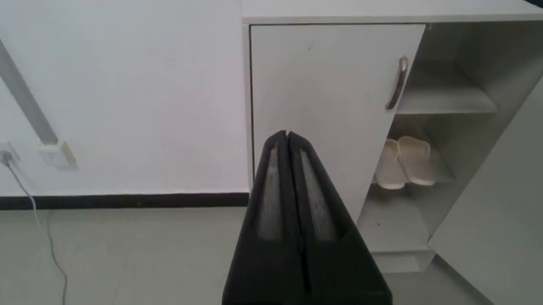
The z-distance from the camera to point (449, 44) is 83.0 centimetres.
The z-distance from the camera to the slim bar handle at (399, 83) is 53.4 centimetres.
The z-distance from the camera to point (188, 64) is 82.2 centimetres.
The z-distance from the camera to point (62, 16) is 72.3 centimetres.
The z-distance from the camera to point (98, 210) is 118.6 centimetres.
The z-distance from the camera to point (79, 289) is 99.4 centimetres.
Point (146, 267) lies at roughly 104.9 centimetres from the camera.
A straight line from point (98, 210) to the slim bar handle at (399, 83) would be 113.4 centimetres long.
